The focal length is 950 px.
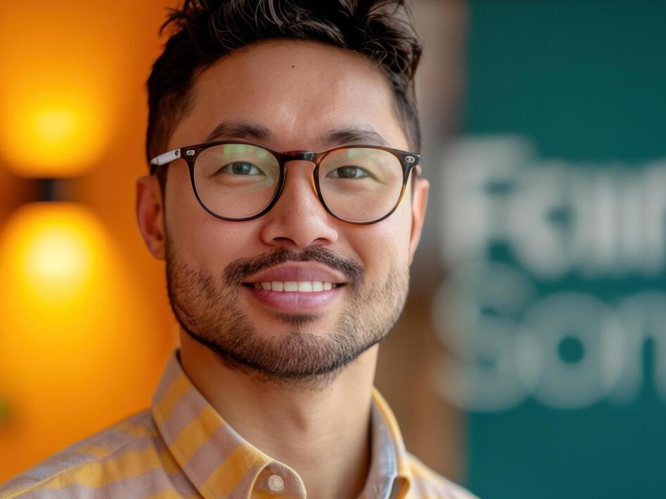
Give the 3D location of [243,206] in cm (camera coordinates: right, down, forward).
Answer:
(-12, -6, 130)

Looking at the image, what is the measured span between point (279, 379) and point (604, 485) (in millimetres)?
1993

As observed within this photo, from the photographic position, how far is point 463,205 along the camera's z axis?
3.08m

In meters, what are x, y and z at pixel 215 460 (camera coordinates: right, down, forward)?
(-0.16, 0.28, 1.27)

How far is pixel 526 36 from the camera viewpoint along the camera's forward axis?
3111 mm

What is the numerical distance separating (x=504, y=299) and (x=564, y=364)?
28 centimetres

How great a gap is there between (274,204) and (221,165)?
93 millimetres

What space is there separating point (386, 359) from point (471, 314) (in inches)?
12.3

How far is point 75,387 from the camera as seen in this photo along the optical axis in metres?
3.24

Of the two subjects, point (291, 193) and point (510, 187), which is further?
point (510, 187)

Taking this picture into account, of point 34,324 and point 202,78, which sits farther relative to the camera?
point 34,324

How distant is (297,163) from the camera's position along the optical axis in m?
1.29

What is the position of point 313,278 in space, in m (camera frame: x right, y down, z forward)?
(-0.03, 0.04, 1.28)

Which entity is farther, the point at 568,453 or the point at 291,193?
the point at 568,453

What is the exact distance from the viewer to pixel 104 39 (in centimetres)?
334

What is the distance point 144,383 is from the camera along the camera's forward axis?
322cm

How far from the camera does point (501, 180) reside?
3.08 metres

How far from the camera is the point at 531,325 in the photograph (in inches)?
120

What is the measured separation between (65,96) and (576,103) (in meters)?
1.75

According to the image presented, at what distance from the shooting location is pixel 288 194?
128 cm

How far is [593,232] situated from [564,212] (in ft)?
0.37
